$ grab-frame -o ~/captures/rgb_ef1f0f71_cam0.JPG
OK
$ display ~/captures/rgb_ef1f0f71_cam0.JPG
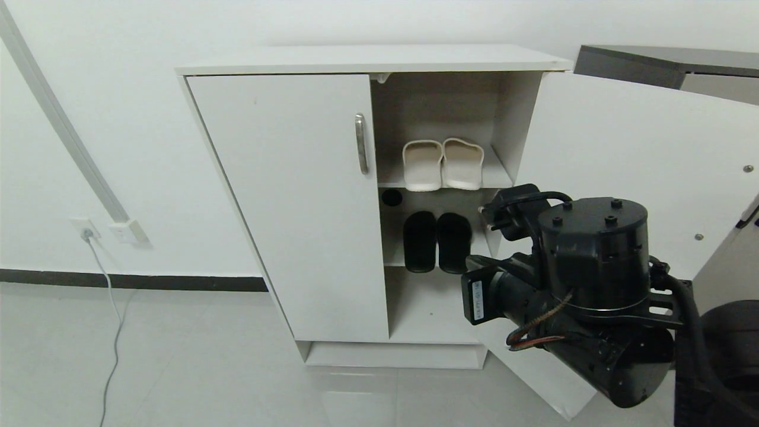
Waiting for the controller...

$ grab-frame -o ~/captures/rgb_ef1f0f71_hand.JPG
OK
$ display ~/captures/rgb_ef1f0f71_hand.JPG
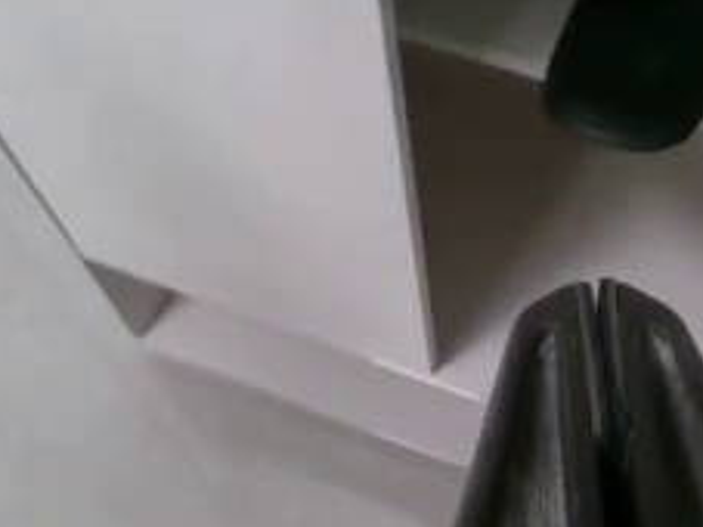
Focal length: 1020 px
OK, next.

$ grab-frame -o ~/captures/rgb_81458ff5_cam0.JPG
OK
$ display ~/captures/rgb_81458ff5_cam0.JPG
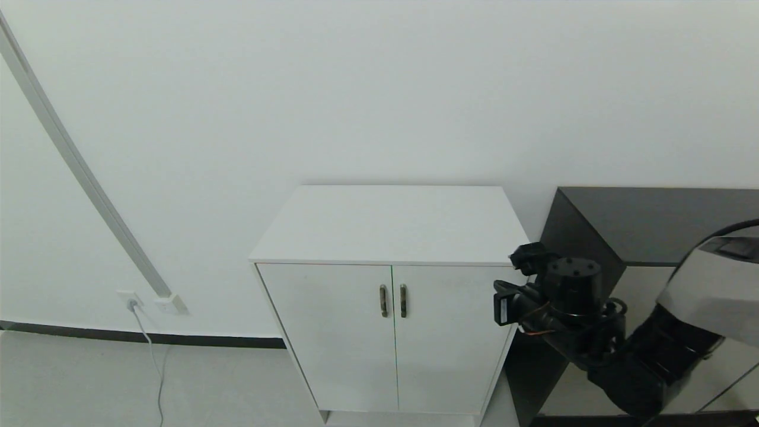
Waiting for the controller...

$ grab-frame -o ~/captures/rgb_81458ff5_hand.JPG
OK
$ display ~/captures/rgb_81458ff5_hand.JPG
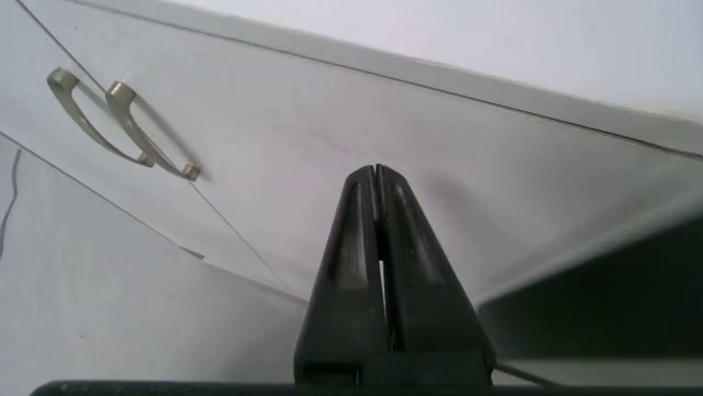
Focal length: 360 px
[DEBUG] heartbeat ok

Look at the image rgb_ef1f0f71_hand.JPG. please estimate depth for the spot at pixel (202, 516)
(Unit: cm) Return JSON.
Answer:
{"result_cm": 82.6}
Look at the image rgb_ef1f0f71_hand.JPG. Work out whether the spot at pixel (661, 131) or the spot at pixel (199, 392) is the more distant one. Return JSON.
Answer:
{"result": "spot at pixel (199, 392)"}
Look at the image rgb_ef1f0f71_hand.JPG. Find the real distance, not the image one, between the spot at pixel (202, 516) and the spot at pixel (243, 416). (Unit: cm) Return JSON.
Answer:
{"result_cm": 8.6}
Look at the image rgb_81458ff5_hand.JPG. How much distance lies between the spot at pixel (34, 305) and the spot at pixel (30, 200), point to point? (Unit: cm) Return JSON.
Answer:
{"result_cm": 33.0}
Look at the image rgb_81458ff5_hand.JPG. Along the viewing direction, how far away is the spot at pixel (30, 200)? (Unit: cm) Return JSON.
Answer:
{"result_cm": 108.1}
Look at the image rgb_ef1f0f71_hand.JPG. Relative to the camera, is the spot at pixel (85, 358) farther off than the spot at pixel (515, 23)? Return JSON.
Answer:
{"result": true}
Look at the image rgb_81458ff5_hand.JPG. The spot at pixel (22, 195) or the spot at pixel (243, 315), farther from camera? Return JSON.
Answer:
{"result": "spot at pixel (22, 195)"}
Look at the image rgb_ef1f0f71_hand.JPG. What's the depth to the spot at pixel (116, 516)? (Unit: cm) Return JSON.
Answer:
{"result_cm": 83.9}
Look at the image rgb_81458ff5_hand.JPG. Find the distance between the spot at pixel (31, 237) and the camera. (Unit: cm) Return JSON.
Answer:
{"result_cm": 103.3}
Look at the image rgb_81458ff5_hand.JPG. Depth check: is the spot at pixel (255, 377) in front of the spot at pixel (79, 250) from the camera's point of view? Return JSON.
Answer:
{"result": true}
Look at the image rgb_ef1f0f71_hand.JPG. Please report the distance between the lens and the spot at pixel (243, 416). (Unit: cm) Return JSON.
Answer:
{"result_cm": 85.4}
